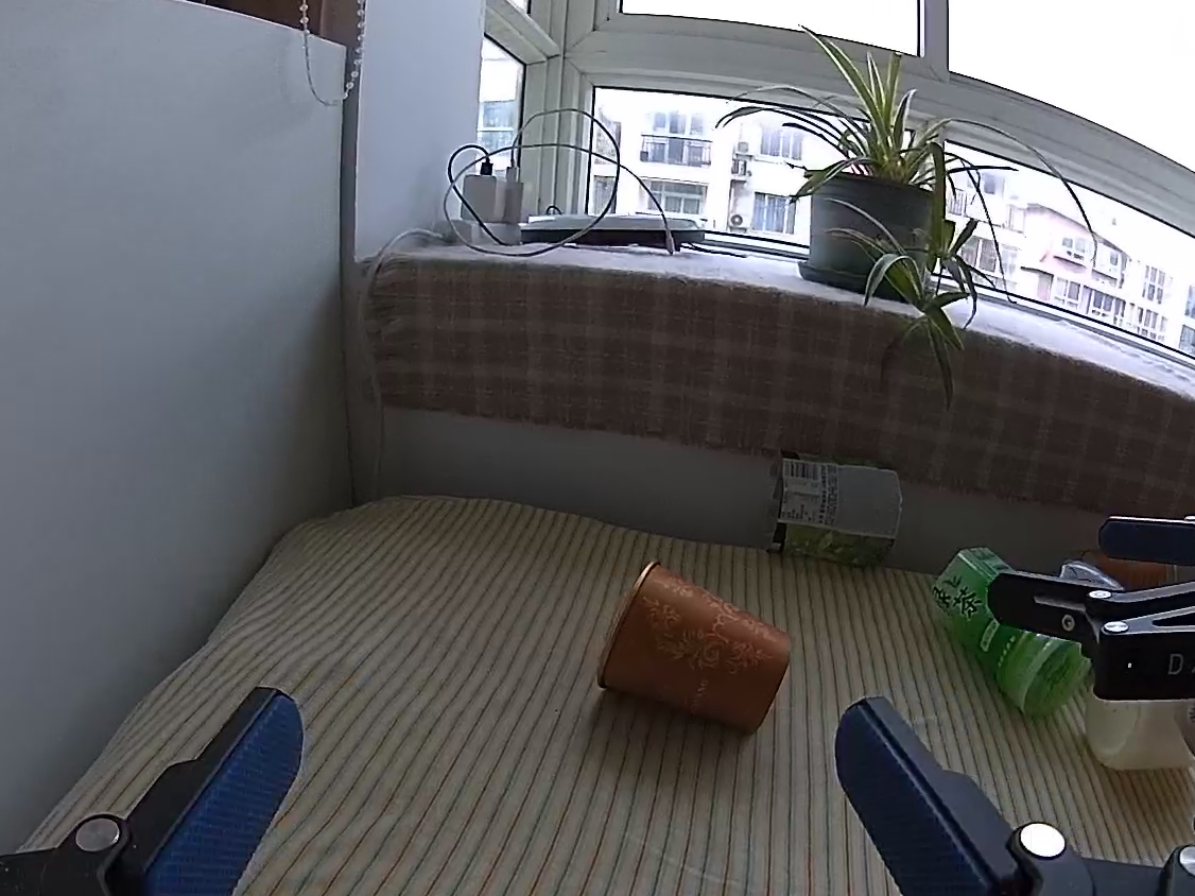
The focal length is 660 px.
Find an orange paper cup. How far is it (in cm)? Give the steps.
Location: (687, 650)
Edge pixels: (677, 707), (720, 598)
Span in pixels = sqrt((720 - 677)**2 + (707 - 598)**2) = 117 px
Real span ~ 5.6 cm
Depth = focal length * real span / span in pixels = 660 * 5.6 / 117 = 31.6 cm
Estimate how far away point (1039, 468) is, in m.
0.451
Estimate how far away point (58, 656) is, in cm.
27.7
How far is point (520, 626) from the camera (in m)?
0.385
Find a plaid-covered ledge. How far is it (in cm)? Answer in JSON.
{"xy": [728, 352], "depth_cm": 48.2}
